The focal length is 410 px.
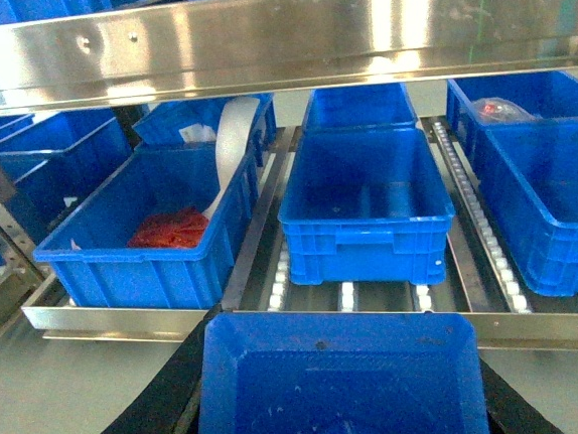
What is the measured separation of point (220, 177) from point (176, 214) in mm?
158

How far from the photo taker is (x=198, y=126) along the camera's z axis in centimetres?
116.7

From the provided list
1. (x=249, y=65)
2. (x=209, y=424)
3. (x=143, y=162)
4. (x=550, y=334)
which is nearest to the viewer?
(x=209, y=424)

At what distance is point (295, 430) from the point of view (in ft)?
0.202

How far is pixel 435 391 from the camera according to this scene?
2.46 inches

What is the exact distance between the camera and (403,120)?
1257mm

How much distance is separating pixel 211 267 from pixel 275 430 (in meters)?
0.742

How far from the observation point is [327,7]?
1.285 ft

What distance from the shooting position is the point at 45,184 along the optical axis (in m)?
1.217

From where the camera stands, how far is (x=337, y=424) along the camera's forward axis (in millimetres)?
62

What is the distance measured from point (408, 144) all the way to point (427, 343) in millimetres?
1069

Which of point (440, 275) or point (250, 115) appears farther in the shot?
point (250, 115)

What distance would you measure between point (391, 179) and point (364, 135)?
0.150 meters

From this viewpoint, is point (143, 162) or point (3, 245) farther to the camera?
point (143, 162)

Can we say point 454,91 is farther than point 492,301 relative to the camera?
Yes

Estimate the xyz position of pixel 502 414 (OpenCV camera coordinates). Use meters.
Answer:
(0.033, 0.031, 0.063)

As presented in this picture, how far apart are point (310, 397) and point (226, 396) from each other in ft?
0.043

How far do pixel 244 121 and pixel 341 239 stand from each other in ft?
1.533

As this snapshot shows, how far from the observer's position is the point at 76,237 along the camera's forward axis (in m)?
0.887

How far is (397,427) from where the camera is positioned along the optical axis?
6.1 cm

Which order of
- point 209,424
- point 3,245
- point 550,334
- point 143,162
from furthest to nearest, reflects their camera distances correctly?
point 143,162 > point 3,245 > point 550,334 > point 209,424

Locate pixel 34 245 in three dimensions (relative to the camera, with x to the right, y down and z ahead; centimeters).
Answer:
(-58.9, 6.6, 94.2)

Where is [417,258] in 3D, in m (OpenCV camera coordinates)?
(0.243, 0.079, 0.768)
